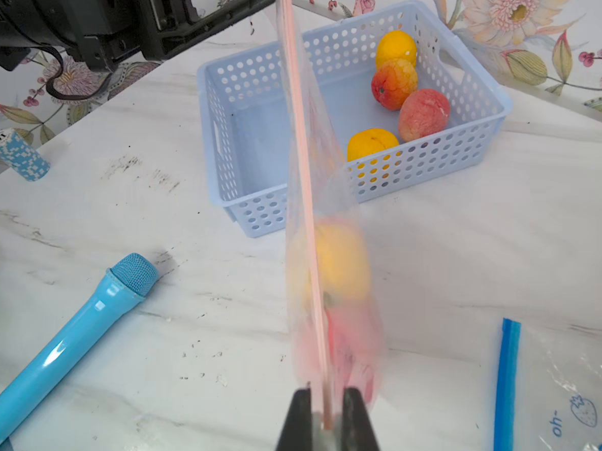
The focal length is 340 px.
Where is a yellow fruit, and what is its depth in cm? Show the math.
Pixel: (397, 45)
Edges: (376, 50), (416, 47)
Span in the image = √((416 - 376)² + (50 - 47)²) = 40 px
Actual span ≈ 5.6 cm
Distance from the camera = focal length · actual span / span in the image = 340 · 5.6 / 40 = 47.6 cm
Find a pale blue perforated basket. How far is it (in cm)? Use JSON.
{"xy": [241, 83], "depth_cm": 52.1}
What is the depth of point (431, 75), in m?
0.501
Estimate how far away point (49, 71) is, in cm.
59.4
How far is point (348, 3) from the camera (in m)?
0.670
